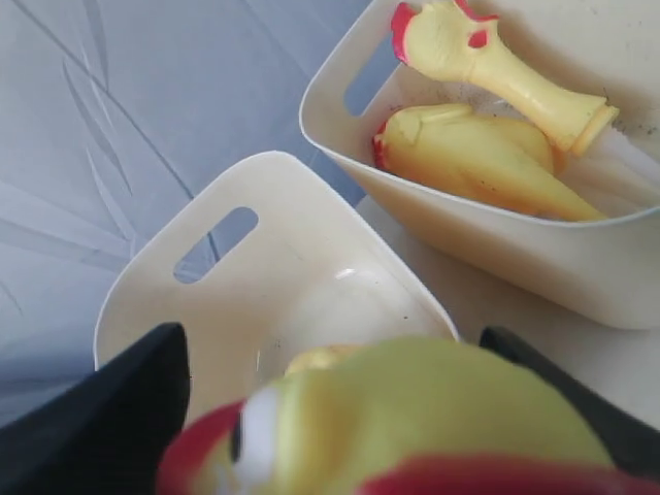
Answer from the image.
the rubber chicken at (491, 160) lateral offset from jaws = right by 97 millimeters
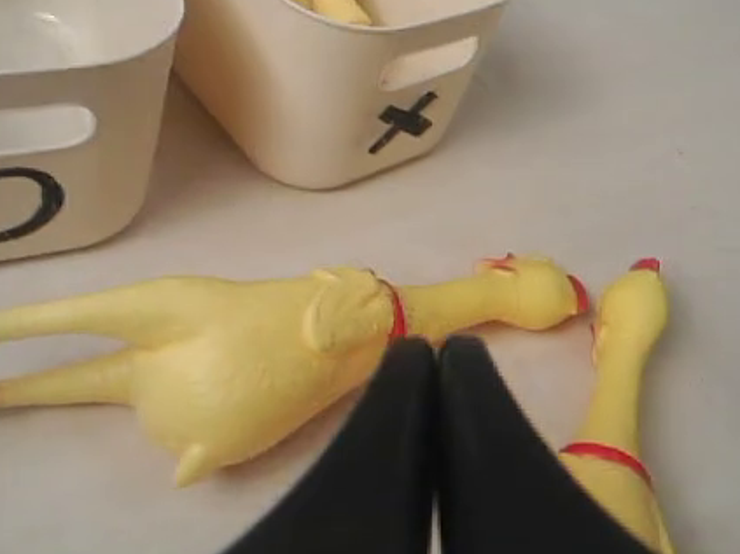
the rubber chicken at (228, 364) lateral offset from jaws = left by 87 millimeters
